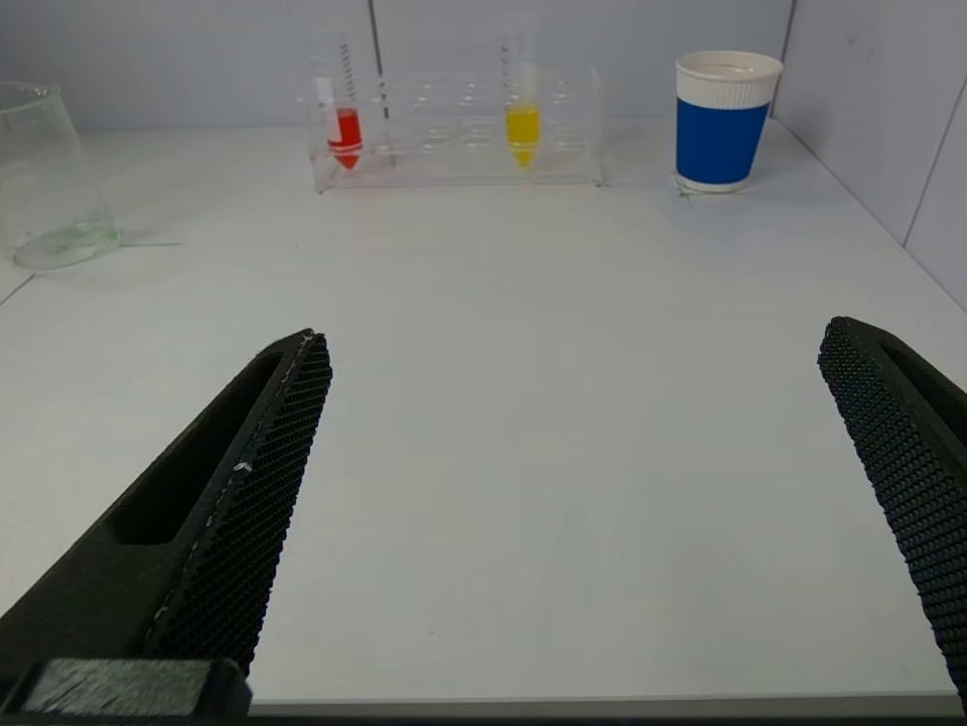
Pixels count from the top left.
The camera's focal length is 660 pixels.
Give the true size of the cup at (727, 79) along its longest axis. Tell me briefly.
Estimated 109 mm.
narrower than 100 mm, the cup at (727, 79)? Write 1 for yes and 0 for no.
1
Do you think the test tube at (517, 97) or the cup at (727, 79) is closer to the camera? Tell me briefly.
Should be the cup.
